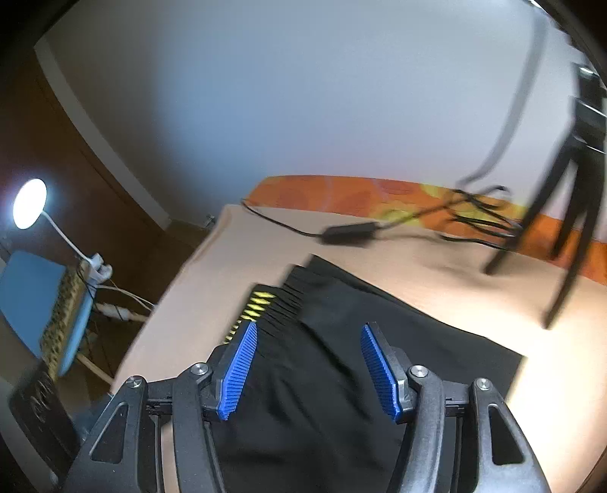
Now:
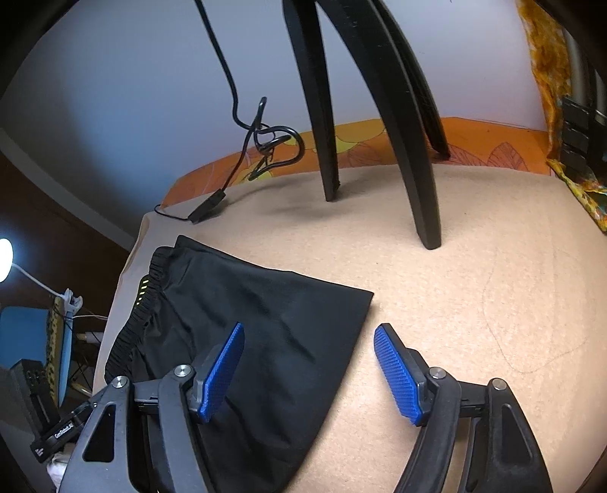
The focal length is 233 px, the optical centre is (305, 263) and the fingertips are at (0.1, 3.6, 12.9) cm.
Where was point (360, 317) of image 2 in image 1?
[510, 376]
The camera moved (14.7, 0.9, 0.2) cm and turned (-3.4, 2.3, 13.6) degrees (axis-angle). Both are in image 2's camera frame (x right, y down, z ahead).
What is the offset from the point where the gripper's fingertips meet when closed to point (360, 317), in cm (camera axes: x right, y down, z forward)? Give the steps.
Match in image 1: (510, 376)
Lens distortion: too large to triangulate
Depth: about 12.5 cm
Right of the camera: about 3.1 cm
Down from the camera: about 3.0 cm
Offset = (right, down, depth) - fingertips = (3.1, 3.0, 12.5) - (0.1, 3.6, 12.9) = (3.0, -0.6, -0.4) cm
If I closed now, would that point be between the fingertips? maybe
